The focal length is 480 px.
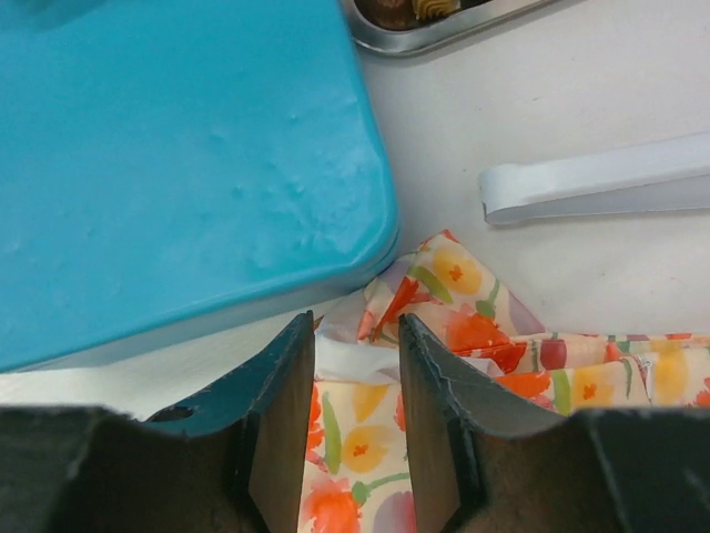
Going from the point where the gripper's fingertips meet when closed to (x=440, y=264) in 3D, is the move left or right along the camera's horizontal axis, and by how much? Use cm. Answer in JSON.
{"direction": "right", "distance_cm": 3.8}

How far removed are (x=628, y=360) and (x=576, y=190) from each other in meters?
0.078

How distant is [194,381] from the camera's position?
0.779 feet

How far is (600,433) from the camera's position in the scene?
0.033 meters

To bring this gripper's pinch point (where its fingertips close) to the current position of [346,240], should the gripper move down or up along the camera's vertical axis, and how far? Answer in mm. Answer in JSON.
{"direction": "up", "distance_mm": 26}

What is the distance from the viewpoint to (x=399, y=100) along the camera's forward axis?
0.833 feet

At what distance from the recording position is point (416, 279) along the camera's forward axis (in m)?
0.214

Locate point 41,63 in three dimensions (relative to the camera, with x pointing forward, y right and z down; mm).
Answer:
(197, -129, -83)

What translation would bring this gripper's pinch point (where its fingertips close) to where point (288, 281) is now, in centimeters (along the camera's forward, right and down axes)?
(1.9, -2.3, -1.2)

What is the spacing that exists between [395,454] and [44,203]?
17.1 cm

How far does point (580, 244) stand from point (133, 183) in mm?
204

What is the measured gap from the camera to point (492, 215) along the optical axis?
9.10 inches

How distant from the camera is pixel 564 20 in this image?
10.03 inches

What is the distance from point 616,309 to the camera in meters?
0.230

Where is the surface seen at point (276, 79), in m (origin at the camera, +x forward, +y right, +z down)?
(0.188, -0.030, -0.073)

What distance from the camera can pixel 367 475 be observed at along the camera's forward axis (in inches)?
7.96

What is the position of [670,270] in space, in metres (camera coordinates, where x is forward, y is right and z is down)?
(0.231, 0.155, 0.002)

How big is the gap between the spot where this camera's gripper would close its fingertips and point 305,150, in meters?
0.070

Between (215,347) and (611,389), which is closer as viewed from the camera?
(611,389)

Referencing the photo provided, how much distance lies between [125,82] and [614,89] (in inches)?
9.23

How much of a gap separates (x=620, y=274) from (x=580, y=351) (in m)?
0.047

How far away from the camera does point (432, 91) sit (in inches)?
9.99

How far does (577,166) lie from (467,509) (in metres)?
0.196

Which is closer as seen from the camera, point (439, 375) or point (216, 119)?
point (439, 375)

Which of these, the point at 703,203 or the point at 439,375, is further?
the point at 703,203

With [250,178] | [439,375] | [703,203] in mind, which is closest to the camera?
[439,375]

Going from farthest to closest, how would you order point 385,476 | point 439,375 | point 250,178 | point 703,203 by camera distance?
1. point 703,203
2. point 385,476
3. point 250,178
4. point 439,375
